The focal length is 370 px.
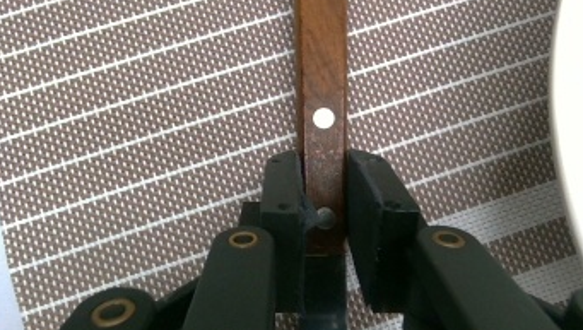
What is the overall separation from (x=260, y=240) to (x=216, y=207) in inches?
1.67

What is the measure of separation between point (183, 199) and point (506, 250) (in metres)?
0.097

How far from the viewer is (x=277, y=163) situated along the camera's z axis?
9.3 cm

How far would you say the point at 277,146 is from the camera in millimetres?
113

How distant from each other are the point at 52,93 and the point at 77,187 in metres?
0.031

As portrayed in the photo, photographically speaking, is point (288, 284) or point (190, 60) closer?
point (288, 284)

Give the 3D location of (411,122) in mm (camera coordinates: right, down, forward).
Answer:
(37, -13, 115)

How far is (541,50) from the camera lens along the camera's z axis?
119mm

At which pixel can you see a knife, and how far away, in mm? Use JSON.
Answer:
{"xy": [322, 101], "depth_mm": 95}

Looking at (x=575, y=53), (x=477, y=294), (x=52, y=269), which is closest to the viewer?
(x=477, y=294)

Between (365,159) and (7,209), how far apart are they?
10.5 centimetres

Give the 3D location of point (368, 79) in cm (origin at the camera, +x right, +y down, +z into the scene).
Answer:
(2.4, -2.6, 11.6)

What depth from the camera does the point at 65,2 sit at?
11.8 centimetres

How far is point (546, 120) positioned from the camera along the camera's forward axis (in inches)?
4.54

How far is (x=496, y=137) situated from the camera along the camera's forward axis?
0.114 meters

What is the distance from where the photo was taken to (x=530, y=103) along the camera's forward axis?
0.381ft

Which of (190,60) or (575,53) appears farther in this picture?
(190,60)

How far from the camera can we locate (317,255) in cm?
9.3
